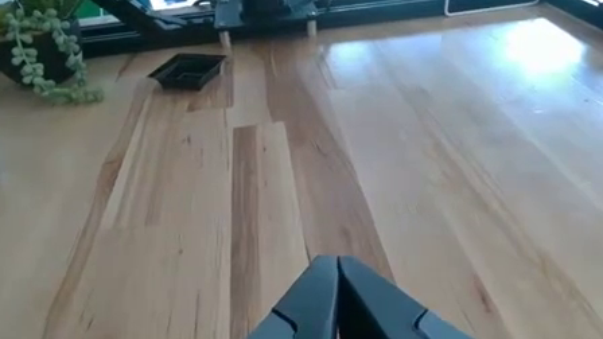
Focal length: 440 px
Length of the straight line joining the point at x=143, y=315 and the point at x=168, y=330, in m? 0.019 metres
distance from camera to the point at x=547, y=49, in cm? 46.2 centimetres
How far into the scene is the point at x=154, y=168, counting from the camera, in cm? 33.7 centimetres
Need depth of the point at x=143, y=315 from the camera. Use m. 0.224 metres
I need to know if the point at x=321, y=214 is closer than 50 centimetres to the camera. Yes
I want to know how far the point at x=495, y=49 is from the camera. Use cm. 47.3 centimetres
